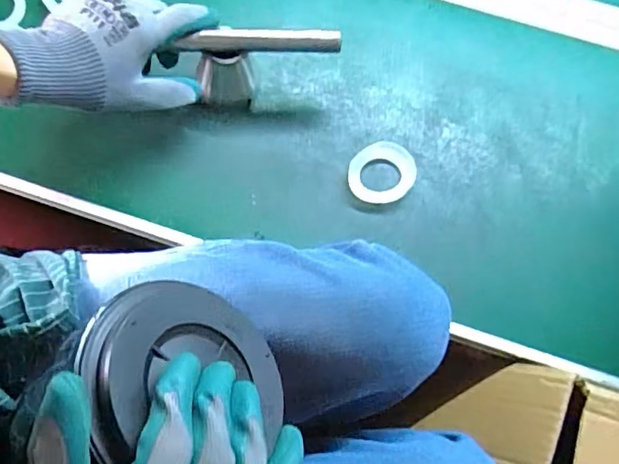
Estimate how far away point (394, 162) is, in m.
0.496
